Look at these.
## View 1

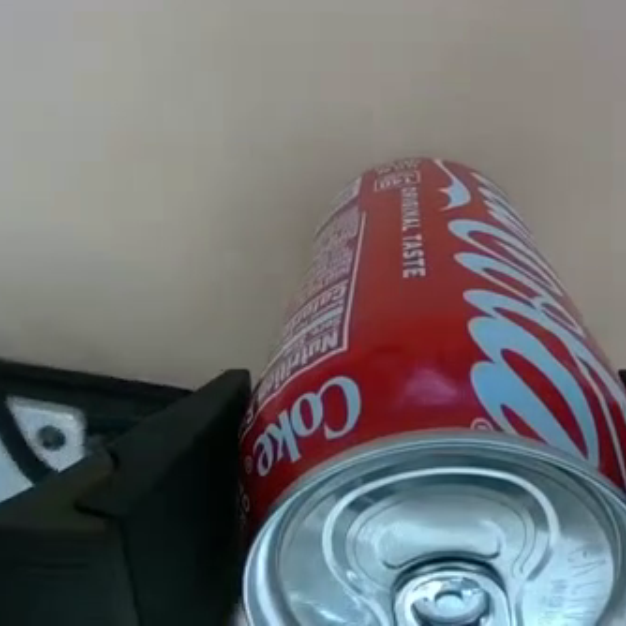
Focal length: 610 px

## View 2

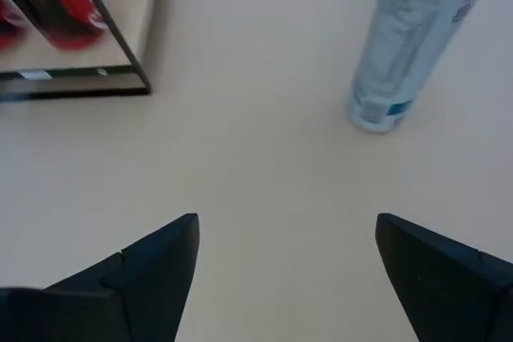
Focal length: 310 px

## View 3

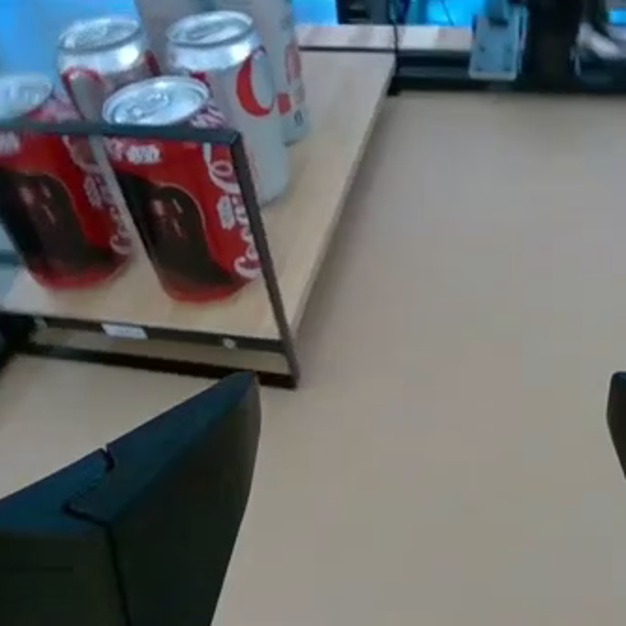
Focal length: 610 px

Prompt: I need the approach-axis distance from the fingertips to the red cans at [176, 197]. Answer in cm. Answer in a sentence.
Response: The red cans at [176, 197] lie ahead of the gripper tips, along the gripper axis, by 21.5 centimetres.

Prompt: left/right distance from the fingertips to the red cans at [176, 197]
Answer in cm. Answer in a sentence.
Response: Compared with the fingertips, the red cans at [176, 197] sit off to the side by 11.5 centimetres to the left.

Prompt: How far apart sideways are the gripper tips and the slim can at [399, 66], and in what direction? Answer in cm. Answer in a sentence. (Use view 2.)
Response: I need to move sideways to line up with the slim can at [399, 66], and the move is 8.4 centimetres to the right.

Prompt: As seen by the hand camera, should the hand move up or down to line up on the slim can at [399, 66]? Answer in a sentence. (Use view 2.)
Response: To be aimed dead at the slim can at [399, 66], I should move in my camera view up.

